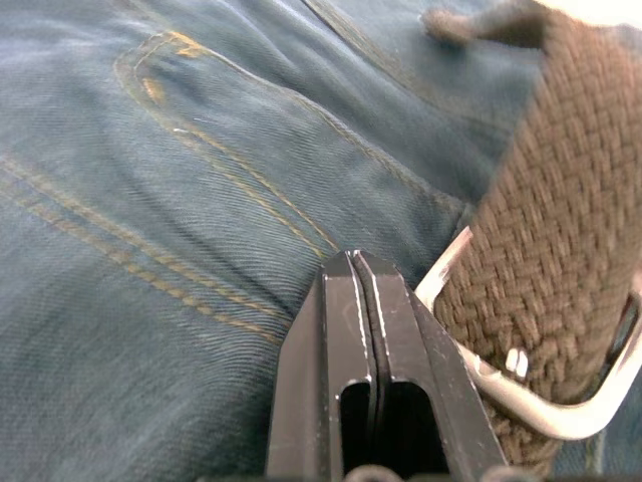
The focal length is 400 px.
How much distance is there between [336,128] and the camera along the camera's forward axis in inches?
4.95

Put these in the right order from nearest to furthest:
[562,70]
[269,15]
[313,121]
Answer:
[562,70], [313,121], [269,15]

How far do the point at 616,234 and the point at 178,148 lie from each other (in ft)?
0.34

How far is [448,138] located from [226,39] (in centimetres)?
8.7

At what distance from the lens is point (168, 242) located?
9.2 centimetres

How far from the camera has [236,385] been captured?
0.242 feet

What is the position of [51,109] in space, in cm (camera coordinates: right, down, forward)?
(-7.3, -3.6, 10.8)

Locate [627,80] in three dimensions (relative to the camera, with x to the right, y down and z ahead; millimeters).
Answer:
(66, -34, 83)

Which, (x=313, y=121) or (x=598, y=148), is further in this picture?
(x=313, y=121)

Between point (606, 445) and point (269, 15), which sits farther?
point (269, 15)

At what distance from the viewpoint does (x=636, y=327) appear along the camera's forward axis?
82 millimetres

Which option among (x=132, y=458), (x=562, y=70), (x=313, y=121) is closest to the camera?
(x=132, y=458)

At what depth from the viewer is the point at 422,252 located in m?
0.11

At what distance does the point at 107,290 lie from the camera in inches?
3.28

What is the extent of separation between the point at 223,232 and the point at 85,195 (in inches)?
1.38

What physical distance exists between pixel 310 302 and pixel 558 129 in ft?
0.21

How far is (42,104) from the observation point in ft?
0.35

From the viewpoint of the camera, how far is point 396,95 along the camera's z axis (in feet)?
0.47

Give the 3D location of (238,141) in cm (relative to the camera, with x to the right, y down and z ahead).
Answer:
(-2.3, -2.9, 11.3)

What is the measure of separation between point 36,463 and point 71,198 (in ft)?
0.19

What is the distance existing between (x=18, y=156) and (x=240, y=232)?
0.06 metres

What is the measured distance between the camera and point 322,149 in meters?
0.12

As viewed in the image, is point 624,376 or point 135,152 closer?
point 624,376
